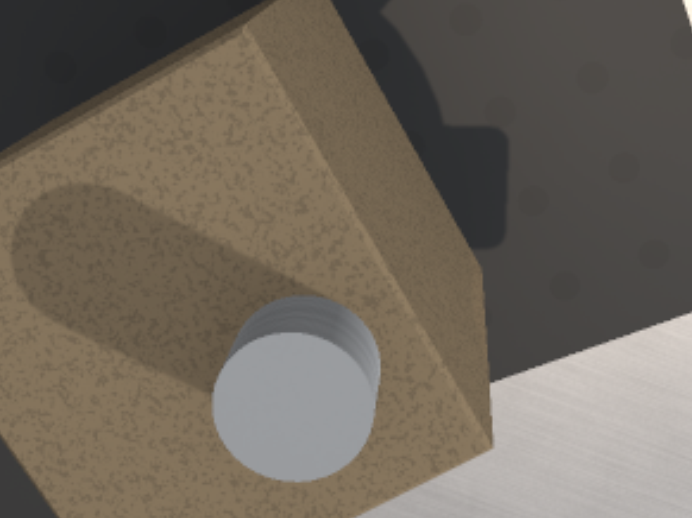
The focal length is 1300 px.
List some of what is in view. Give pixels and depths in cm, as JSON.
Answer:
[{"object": "cap", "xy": [298, 388], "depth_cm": 15.7}, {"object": "box", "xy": [167, 272], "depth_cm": 17.0}]

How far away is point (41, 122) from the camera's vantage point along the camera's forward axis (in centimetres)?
25.2

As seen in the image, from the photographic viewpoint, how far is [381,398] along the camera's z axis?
17.2cm

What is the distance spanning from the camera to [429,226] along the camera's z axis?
21.7cm

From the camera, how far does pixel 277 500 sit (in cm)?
17.8

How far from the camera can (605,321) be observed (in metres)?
0.255

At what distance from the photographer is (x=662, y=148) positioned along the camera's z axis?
244mm

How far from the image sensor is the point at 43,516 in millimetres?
276

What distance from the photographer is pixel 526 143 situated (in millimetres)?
246
